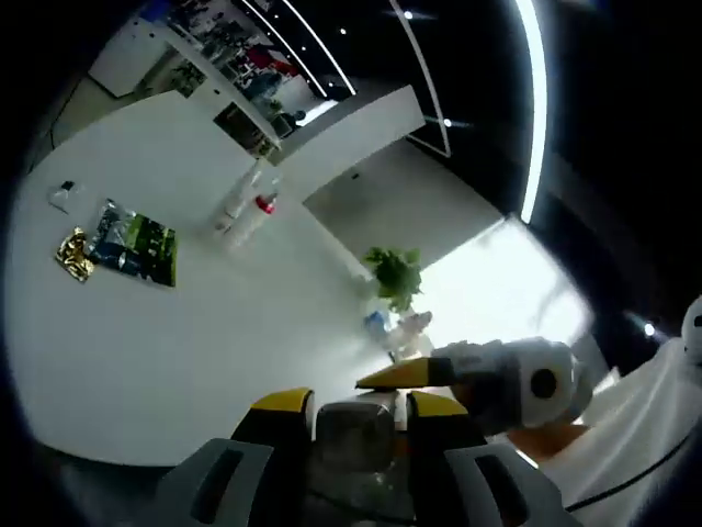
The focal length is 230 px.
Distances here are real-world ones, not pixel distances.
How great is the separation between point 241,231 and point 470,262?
2566mm

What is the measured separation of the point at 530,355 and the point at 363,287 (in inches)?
50.64

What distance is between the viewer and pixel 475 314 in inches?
90.35

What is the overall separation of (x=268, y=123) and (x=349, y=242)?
2023 mm

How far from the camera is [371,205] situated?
3.179 meters

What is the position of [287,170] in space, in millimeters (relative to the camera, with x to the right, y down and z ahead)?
(-877, -1365, 2404)

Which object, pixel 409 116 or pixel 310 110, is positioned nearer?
pixel 409 116

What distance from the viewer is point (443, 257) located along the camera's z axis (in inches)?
103.19

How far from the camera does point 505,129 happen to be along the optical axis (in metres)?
1.720

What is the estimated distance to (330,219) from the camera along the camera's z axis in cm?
334.5

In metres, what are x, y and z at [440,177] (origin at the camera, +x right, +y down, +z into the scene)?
(1.130, -1.575, 2.962)

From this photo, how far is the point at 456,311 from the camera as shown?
238.9 cm

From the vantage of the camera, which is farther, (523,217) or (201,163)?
(523,217)

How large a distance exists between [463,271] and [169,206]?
2660 mm

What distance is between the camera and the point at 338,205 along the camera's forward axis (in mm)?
3382

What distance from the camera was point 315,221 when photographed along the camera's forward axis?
1.313 meters

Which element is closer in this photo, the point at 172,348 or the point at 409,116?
the point at 172,348
